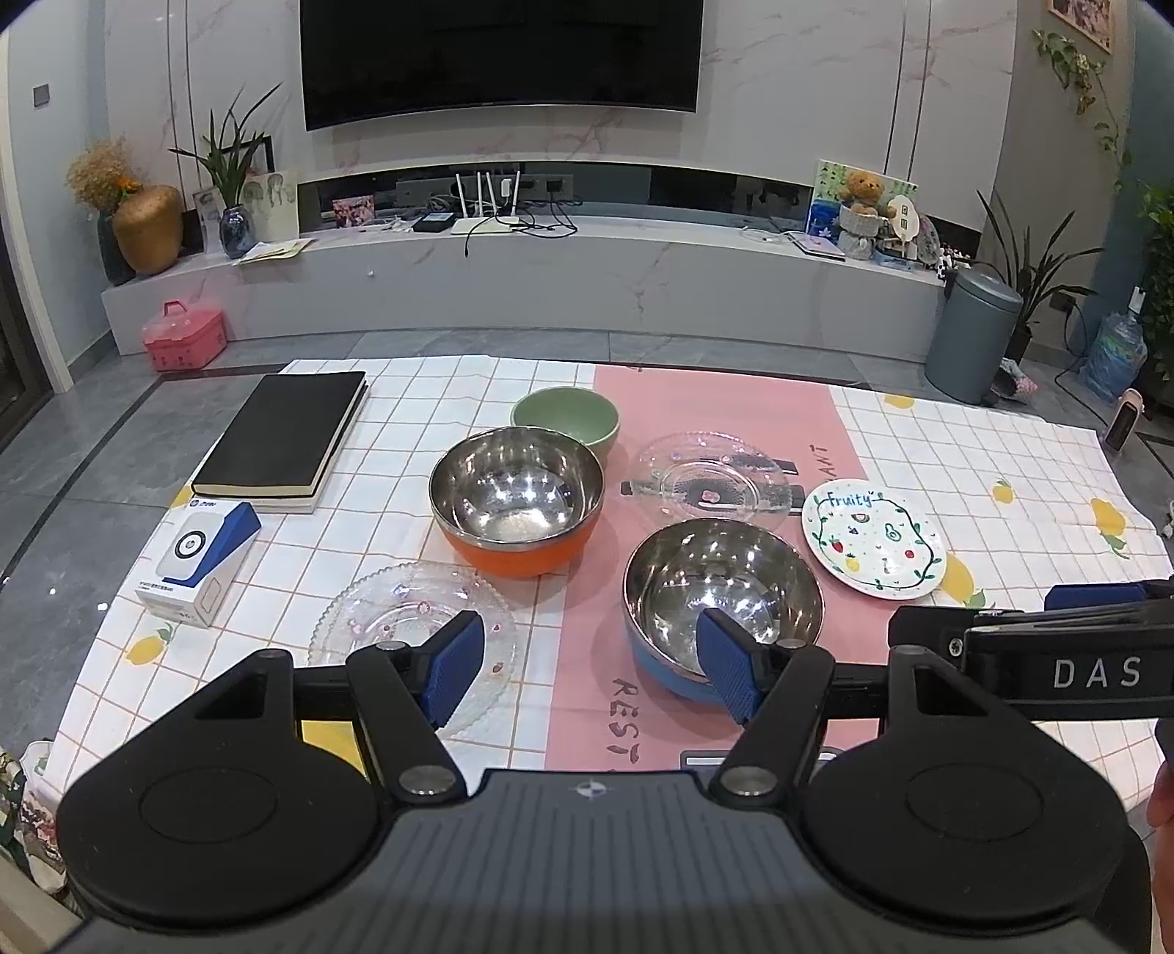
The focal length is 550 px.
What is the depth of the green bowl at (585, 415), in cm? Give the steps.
Physical span: about 9.2 cm
Edge pixels: (525, 397), (617, 433)
Span in the image = sqrt((617 - 525)^2 + (433 - 397)^2) = 99 px
Depth = focal length * physical span / span in the image = 550 * 9.2 / 99 = 51.1 cm
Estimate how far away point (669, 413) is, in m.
0.580
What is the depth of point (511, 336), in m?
1.584
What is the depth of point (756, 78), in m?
1.263
